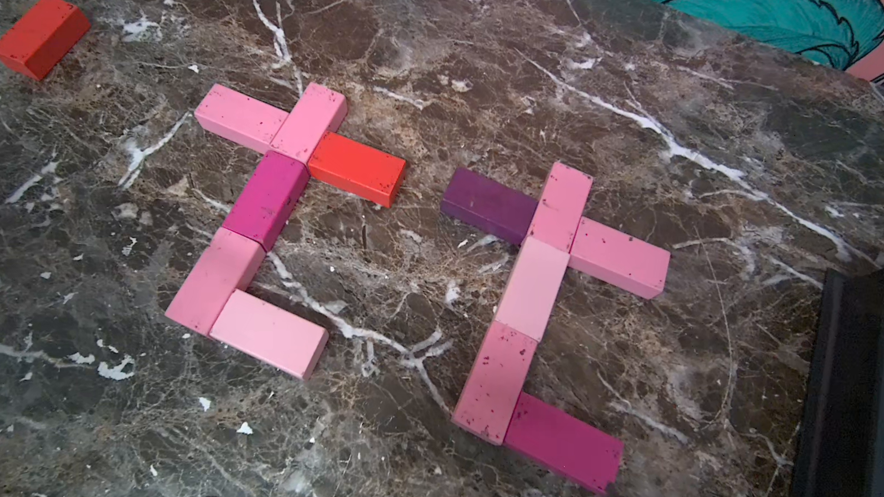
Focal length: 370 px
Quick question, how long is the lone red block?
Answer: 64 mm
